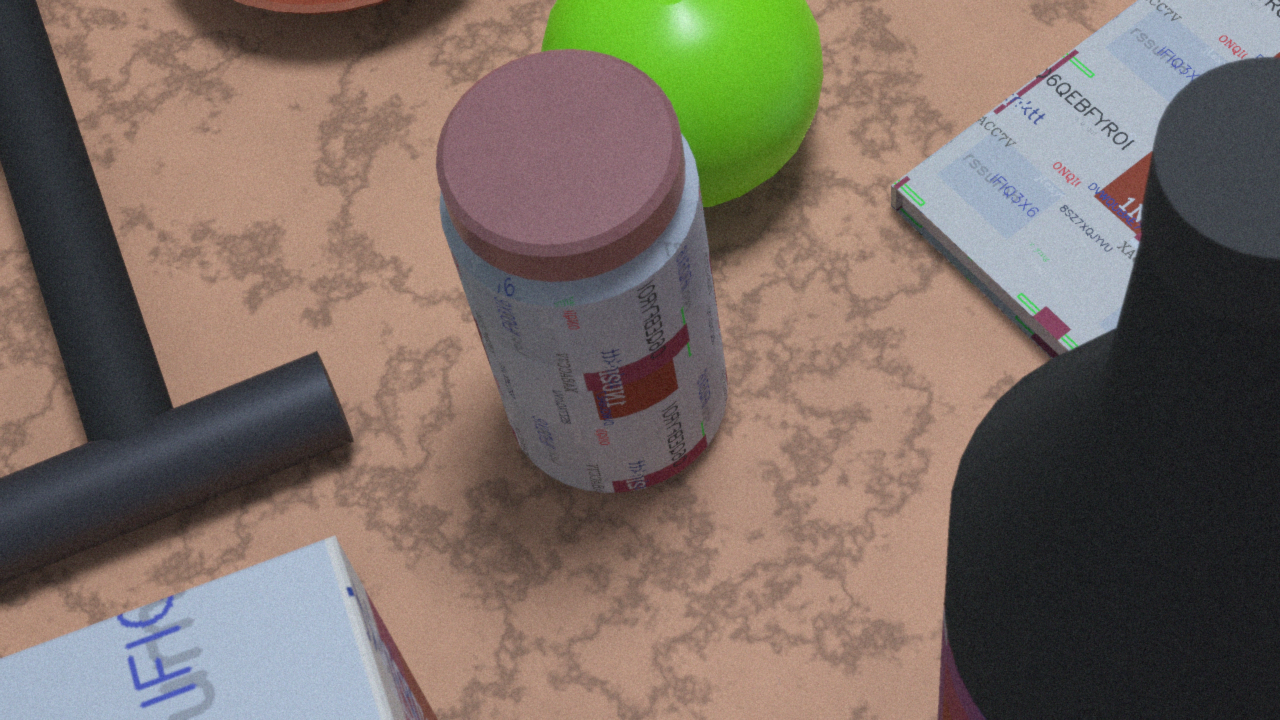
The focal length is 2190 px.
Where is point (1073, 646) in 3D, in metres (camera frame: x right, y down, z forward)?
(0.070, 0.046, 0.352)

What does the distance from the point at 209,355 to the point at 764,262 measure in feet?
0.527

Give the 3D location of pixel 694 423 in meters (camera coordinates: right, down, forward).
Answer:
(0.014, 0.017, 0.573)

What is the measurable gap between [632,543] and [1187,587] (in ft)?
0.871

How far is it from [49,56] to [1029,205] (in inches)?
11.63

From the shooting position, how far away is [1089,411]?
33.4 centimetres

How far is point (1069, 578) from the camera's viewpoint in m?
0.346

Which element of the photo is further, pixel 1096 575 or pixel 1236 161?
pixel 1096 575

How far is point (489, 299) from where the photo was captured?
0.508 meters

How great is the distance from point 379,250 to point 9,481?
0.124 meters

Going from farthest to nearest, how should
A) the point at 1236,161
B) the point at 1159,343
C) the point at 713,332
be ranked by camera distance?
1. the point at 713,332
2. the point at 1159,343
3. the point at 1236,161

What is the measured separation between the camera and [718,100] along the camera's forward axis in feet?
1.893

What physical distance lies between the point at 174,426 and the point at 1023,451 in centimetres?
29.8

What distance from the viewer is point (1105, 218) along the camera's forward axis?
603 millimetres

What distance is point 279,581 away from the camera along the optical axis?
0.354 meters

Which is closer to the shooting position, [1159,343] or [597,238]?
[1159,343]

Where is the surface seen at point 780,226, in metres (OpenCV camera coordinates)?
(0.040, -0.038, 0.628)

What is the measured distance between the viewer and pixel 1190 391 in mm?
301

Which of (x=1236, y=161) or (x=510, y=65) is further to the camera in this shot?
(x=510, y=65)

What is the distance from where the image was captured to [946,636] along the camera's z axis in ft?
1.340

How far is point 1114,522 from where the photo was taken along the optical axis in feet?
1.095

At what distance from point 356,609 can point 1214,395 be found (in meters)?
0.139

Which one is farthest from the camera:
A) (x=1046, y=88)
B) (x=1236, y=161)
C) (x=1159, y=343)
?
(x=1046, y=88)
